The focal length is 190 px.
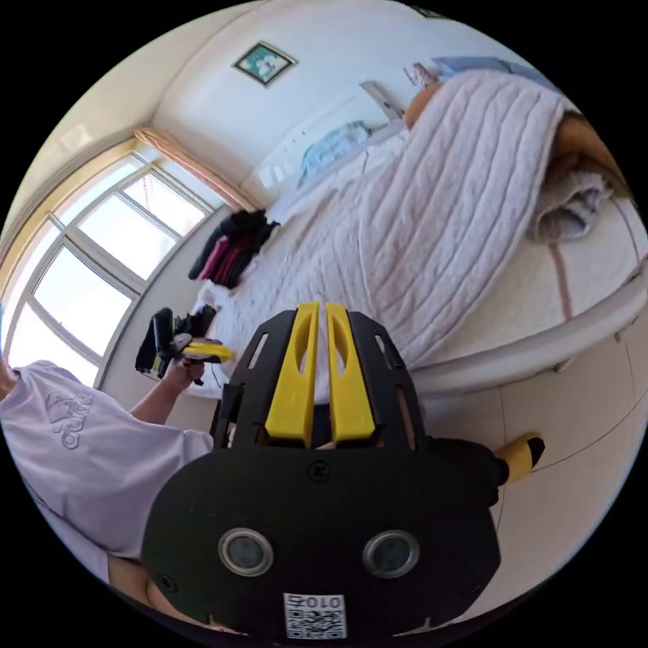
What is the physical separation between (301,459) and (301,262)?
1.186 feet

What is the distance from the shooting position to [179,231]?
5.105 feet

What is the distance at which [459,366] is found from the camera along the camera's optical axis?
18.3 centimetres

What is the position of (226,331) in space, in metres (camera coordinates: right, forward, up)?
(-0.274, 0.487, -0.001)

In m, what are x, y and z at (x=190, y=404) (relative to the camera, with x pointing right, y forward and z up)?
(-1.085, 1.238, -0.596)

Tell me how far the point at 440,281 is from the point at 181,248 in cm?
201.1

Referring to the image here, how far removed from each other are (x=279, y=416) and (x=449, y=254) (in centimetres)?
20.6

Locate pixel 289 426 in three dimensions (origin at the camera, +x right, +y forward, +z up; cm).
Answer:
(-1.2, 6.0, -3.3)

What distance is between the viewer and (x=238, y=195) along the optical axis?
69.36 inches

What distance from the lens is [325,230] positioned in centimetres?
36.8

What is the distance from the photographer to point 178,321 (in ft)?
3.104

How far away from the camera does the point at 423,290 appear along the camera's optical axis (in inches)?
6.94

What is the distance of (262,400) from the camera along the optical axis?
0.067m

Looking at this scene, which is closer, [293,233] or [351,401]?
[351,401]

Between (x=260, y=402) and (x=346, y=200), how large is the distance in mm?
479

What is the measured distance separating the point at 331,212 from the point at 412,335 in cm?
38.6

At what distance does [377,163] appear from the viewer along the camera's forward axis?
0.473 meters

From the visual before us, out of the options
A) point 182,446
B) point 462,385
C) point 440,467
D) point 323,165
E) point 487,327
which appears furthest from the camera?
point 323,165

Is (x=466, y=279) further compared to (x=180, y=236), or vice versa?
(x=180, y=236)

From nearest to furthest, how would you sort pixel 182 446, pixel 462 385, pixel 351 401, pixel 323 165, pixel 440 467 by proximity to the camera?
pixel 440 467
pixel 351 401
pixel 462 385
pixel 182 446
pixel 323 165

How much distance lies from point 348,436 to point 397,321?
0.147 metres

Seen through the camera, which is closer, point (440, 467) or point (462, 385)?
point (440, 467)

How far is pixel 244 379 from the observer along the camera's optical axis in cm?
7.4
